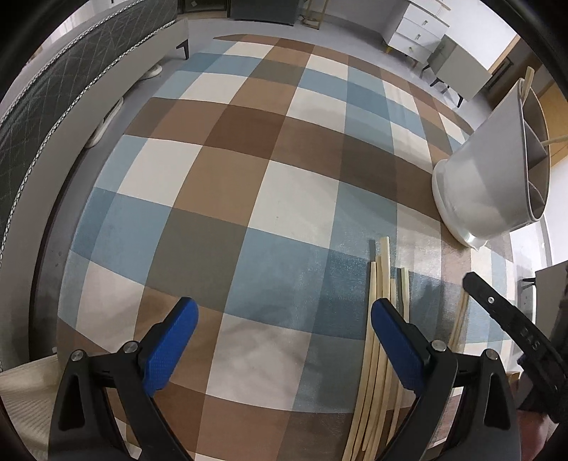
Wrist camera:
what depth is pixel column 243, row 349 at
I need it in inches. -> 5.2 inches
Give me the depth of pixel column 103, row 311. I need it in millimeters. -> 120 millimeters
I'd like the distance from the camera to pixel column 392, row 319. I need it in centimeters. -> 8.8 centimeters
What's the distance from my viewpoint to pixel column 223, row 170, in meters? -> 0.167 meters
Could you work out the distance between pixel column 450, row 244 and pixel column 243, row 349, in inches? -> 8.9 inches
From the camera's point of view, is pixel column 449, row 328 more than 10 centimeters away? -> Yes
